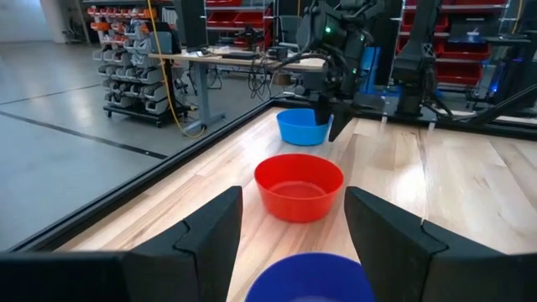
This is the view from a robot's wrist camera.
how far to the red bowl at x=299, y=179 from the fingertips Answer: ~31.6 cm.
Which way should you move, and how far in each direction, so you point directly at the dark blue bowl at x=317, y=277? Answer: 3.1 cm to the right, 13.1 cm down.
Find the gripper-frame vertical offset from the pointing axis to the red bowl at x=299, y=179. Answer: 12.6 cm down.
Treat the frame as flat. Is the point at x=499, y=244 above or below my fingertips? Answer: Below.
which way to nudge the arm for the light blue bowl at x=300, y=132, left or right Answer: Right.
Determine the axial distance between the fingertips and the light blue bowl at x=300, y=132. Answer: ~42.9 cm.
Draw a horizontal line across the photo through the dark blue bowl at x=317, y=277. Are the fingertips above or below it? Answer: Above.
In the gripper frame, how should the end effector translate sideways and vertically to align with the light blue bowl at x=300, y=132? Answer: 4.8 cm to the right, 9.2 cm down.
